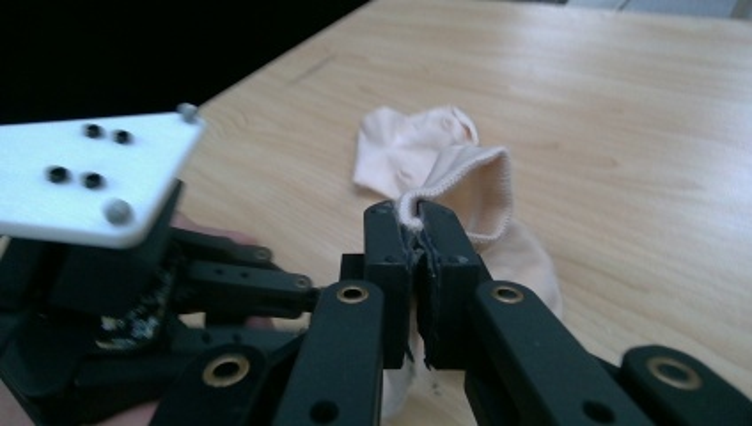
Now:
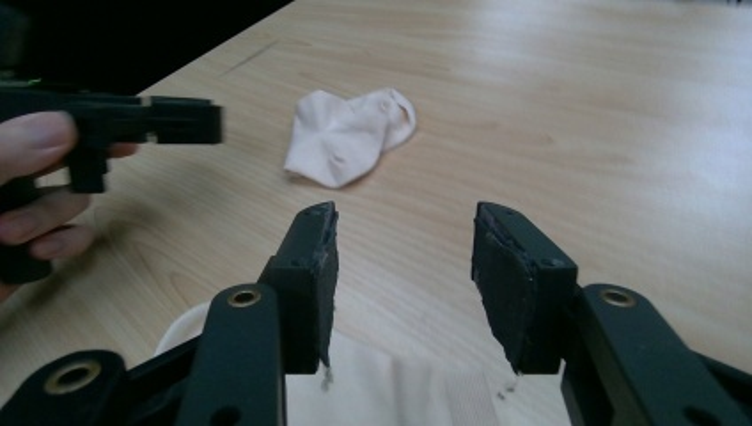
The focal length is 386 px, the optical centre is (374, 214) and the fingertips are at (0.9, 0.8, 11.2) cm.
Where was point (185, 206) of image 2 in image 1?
[257, 213]
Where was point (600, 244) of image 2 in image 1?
[669, 269]
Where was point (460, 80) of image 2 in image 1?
[519, 99]
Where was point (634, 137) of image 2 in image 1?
[700, 161]
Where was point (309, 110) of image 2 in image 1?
[375, 126]
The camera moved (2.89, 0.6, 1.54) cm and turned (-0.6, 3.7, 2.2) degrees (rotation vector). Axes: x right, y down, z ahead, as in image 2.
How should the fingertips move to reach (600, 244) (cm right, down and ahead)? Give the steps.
Same point in image 1: (669, 269)
Lens distortion: small
With the camera's turn undone = (669, 269) rotated by (0.6, -3.7, -2.2) degrees = (633, 252)
Parallax in x = 633 - 600 = 33 px
Pixels from centre = 633 - 374 = 259 px
Depth = (focal length * move right - pixels from centre * move ahead) / parallax = (386 * 2.89 - 259 * 1.54) / 33 = (1115.54 - 398.86) / 33 = 716.68 / 33 = 21.7 cm
Right of the camera = (x - centre x) * depth / focal length = (600 - 374) * 21.7 / 386 = 12.7 cm
Down from the camera = (y - centre y) * depth / focal length = (244 - 214) * 21.7 / 386 = 1.7 cm
From the fingertips = (right, down, depth) - fingertips = (12.7, 1.7, 21.7) - (0.9, 0.8, 11.2) = (11.8, 0.9, 10.5) cm
Between the fingers? no
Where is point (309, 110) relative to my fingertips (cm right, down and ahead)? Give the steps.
Same point in image 1: (375, 126)
Lens distortion: small
With the camera's turn undone = (375, 126) rotated by (0.6, -3.7, -2.2) degrees = (347, 122)
Parallax in x = 347 - 309 = 38 px
Pixels from centre = 347 - 374 = -27 px
Depth = (focal length * move right - pixels from centre * move ahead) / parallax = (386 * 2.89 - (-27) * 1.54) / 38 = (1115.54 - (-41.58)) / 38 = 1157.12 / 38 = 30.5 cm
Right of the camera = (x - centre x) * depth / focal length = (309 - 374) * 30.5 / 386 = -5.1 cm
Down from the camera = (y - centre y) * depth / focal length = (110 - 214) * 30.5 / 386 = -8.2 cm
From the fingertips = (right, down, depth) - fingertips = (-5.1, -8.2, 30.5) - (0.9, 0.8, 11.2) = (-6.0, -9.0, 19.3) cm
Between the fingers? no
